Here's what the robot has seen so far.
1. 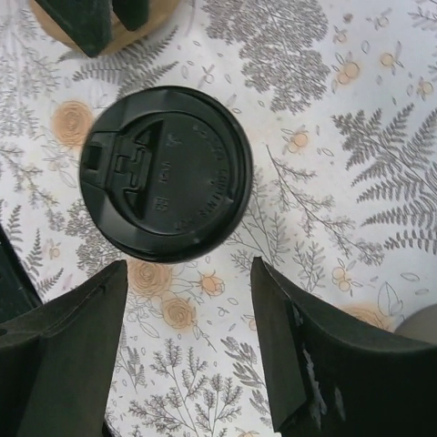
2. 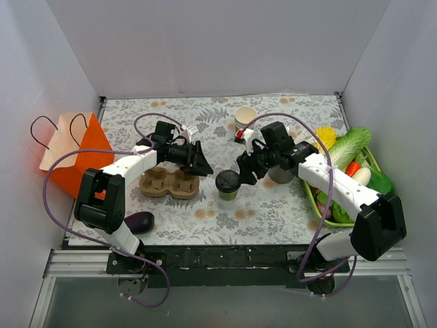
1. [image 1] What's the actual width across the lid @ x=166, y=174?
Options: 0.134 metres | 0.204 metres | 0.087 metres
0.087 metres
